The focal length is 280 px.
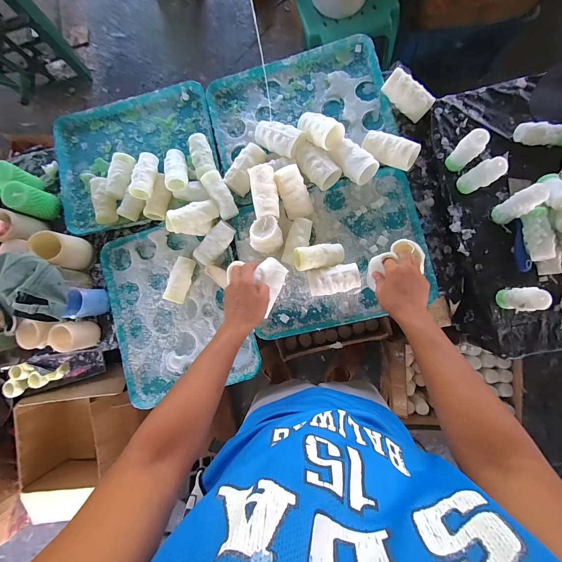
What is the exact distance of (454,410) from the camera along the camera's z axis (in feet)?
1.275

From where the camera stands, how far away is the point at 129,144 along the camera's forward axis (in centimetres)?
77.3

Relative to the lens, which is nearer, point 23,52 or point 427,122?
point 427,122

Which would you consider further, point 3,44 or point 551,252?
point 3,44

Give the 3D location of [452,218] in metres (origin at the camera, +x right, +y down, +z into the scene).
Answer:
(0.384, -0.140, 0.637)

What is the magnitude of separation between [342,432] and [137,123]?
0.885m

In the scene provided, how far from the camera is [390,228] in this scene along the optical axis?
2.238 feet

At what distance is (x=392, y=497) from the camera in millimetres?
295

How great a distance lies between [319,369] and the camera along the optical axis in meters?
1.324

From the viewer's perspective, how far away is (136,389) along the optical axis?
70.1 cm

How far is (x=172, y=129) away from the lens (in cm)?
76.3

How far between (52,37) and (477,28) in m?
1.911

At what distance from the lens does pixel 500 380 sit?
3.432ft

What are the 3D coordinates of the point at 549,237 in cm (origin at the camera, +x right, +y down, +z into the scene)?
(51.2, -8.4, 54.2)

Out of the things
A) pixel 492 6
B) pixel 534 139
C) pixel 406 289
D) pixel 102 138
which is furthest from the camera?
pixel 492 6

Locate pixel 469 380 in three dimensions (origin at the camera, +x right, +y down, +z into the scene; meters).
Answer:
(0.258, 0.136, 0.388)

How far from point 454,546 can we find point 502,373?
1.068 meters

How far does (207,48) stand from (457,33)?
4.061ft

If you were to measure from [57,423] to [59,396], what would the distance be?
0.166 meters

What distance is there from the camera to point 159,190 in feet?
2.331

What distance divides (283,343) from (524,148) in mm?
1003

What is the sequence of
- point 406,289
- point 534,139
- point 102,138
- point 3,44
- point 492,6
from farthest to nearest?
point 3,44 > point 492,6 > point 102,138 > point 534,139 > point 406,289
